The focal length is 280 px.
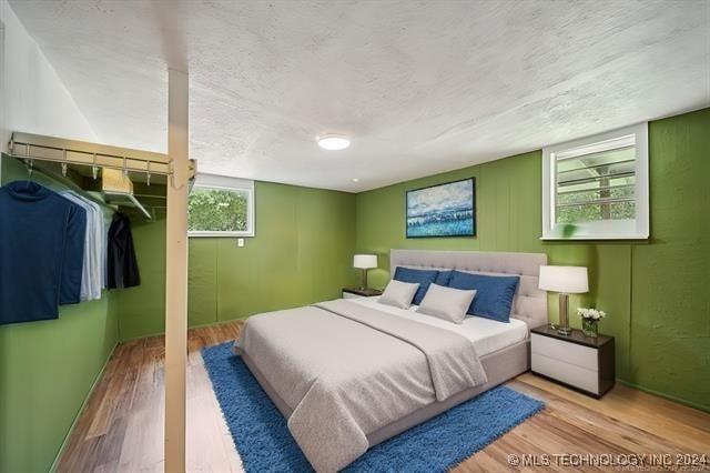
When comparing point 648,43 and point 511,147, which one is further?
point 511,147

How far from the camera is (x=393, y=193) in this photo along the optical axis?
4859mm

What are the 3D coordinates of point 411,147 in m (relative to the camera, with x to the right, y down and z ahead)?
(0.59, -0.94, 2.96)

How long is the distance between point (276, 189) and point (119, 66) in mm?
3217

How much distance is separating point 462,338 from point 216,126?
2701 millimetres

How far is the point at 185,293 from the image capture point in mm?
1464

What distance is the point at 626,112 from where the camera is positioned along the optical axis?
7.07 feet

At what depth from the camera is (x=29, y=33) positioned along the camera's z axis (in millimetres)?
1296

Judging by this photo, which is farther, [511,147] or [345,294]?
[345,294]

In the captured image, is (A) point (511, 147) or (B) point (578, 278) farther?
(A) point (511, 147)

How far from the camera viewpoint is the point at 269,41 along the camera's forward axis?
1.38 metres

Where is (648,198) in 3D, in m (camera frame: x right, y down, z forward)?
(2.45, -0.32, 2.34)

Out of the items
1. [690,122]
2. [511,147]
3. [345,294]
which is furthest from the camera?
[345,294]

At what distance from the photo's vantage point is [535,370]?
2.67 meters

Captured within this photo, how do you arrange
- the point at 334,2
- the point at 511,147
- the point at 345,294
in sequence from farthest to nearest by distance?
the point at 345,294, the point at 511,147, the point at 334,2

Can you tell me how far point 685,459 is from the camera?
166 cm

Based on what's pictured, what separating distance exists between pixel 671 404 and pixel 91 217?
4297 mm

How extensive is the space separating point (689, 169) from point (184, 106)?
3613mm

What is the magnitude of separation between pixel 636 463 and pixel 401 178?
12.2ft

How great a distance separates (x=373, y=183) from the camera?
191 inches

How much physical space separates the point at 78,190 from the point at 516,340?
3.69 metres

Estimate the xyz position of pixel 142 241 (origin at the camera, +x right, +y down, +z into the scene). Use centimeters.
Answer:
(-279, 7, 367)

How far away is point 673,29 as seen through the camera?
1.31 meters
